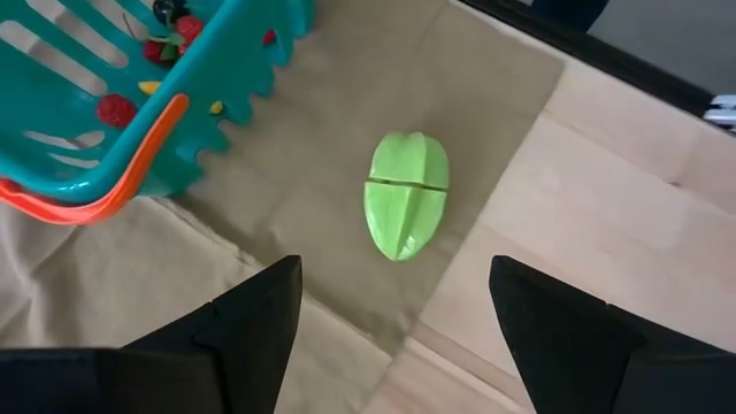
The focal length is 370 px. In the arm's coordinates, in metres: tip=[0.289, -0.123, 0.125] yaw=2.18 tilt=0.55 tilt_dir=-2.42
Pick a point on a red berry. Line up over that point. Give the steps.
Red berry: pixel (116, 109)
Spot straight below the gripper: (402, 280)
Offset right in the picture ≈ -0.196 m
Offset up in the picture ≈ 0.119 m
Picture right, in the arm's axes = (cos(yaw), sin(yaw)) = (cos(2.18), sin(2.18)) = (-0.572, 0.820)
Picture up, in the arm's axes = (-sin(yaw), cos(yaw)) = (-0.820, -0.572)
Move = offset right * picture right + offset up * picture up = -0.196 * (-0.572, 0.820) + 0.119 * (-0.820, -0.572) = (0.015, -0.229) m
Target = tip + move = (0.289, -0.123) + (0.015, -0.229) = (0.304, -0.352) m
Distance to move = sqrt(0.015^2 + (-0.229)^2) = 0.229 m
Lined up before moving (within 0.02 m)? 0.229 >= 0.02, so no
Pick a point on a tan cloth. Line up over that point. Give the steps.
Tan cloth: pixel (405, 67)
Spot straight below the gripper: (402, 280)
Offset right in the picture ≈ 0.006 m
Offset up in the picture ≈ 0.152 m
Picture right, in the arm's axes = (cos(yaw), sin(yaw)) = (cos(2.18), sin(2.18)) = (-0.572, 0.820)
Picture up, in the arm's axes = (-sin(yaw), cos(yaw)) = (-0.820, -0.572)
Move = offset right * picture right + offset up * picture up = 0.006 * (-0.572, 0.820) + 0.152 * (-0.820, -0.572) = (-0.128, -0.082) m
Target = tip + move = (0.289, -0.123) + (-0.128, -0.082) = (0.161, -0.205) m
Distance to move = sqrt((-0.128)^2 + (-0.082)^2) = 0.152 m
Lined up before moving (within 0.02 m)? 0.152 >= 0.02, so no
